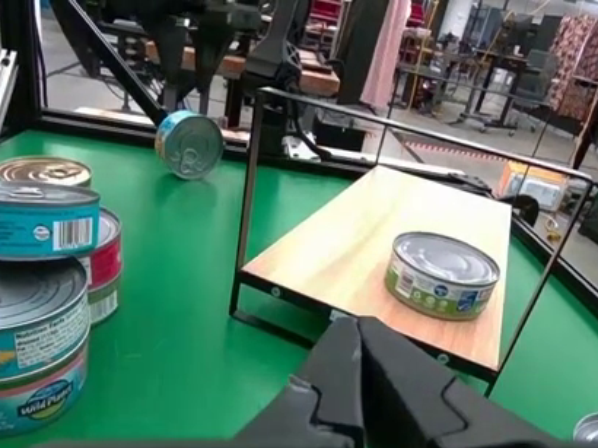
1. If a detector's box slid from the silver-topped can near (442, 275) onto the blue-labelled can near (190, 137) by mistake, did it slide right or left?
left
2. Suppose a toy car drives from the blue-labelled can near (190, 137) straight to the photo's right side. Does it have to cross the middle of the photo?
yes
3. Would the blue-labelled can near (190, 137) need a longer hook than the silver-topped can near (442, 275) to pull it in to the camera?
yes
